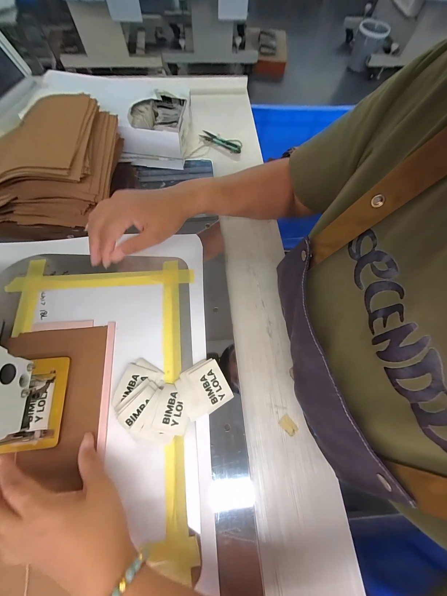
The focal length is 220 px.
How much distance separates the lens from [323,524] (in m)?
0.276

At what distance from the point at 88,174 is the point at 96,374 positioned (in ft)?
0.998

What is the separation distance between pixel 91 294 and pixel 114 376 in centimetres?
13.0

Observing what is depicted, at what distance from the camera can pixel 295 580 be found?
25.2cm

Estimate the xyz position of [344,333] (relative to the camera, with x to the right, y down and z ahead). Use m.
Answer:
(0.118, 0.035, 0.215)

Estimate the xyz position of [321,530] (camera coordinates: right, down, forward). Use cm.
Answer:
(12.1, 28.8, 27.3)

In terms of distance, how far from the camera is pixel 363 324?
0.674 ft

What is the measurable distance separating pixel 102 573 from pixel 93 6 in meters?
2.841

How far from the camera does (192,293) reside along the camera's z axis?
1.159ft

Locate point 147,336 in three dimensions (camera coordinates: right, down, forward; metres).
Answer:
(-0.111, 0.057, 0.325)

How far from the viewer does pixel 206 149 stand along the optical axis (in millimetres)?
480

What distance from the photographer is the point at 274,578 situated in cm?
25.1

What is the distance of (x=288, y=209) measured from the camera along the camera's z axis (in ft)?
1.302

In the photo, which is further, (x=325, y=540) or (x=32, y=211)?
(x=32, y=211)

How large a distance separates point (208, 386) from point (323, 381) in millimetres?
149

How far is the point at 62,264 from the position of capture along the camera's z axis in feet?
1.163

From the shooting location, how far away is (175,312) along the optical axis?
33.7 centimetres

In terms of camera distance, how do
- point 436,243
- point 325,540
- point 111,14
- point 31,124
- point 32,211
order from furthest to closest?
point 111,14, point 31,124, point 32,211, point 325,540, point 436,243

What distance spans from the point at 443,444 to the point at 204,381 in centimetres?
22.6

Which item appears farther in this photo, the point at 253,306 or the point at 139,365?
the point at 253,306

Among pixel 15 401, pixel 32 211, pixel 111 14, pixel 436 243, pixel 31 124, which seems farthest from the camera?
pixel 111 14

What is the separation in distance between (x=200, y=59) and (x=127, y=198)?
8.879 feet

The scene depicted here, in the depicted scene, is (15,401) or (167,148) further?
(167,148)
